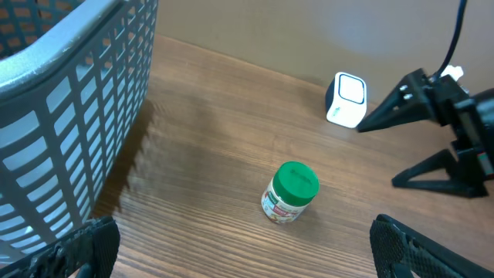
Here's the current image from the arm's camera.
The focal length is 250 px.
Looking at the gripper, is the jar at (292, 189) off to its left or its right?
=> right
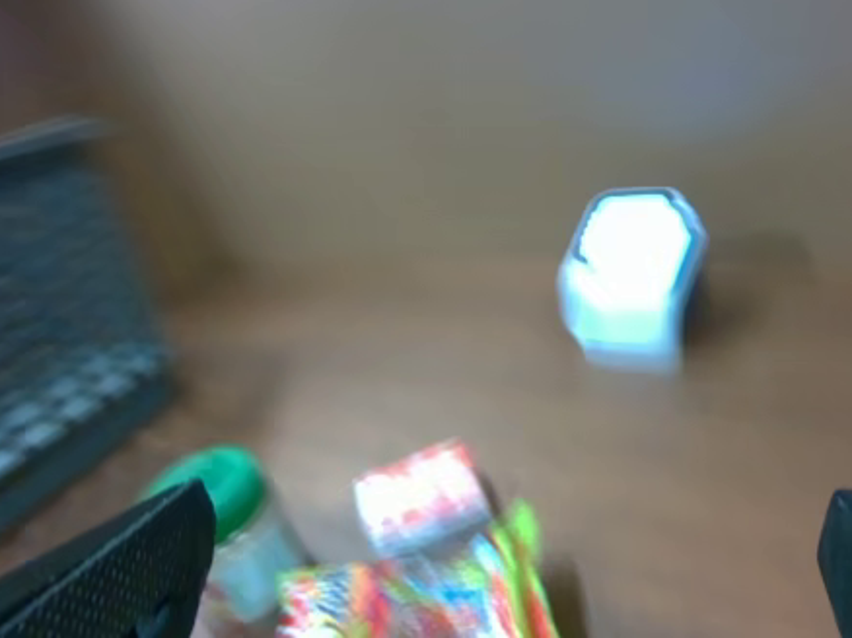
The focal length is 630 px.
Looking at the gripper, is the jar at (261, 551) off to its left or its right?
=> left
